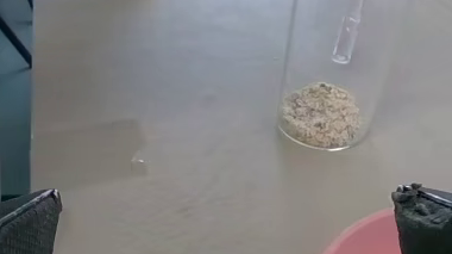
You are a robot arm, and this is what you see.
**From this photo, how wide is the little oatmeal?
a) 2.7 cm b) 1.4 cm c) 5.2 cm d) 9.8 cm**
c

